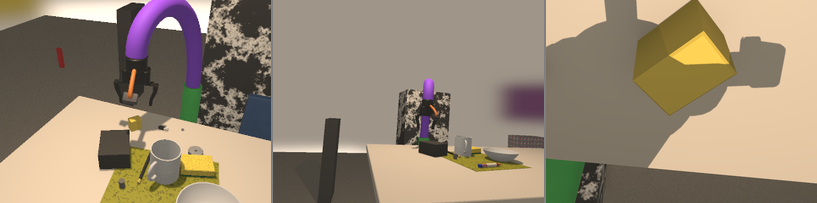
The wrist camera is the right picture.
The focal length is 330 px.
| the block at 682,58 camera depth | 15.7 centimeters |
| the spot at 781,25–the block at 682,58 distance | 7.8 centimeters |
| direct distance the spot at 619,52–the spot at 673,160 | 10.4 centimeters |
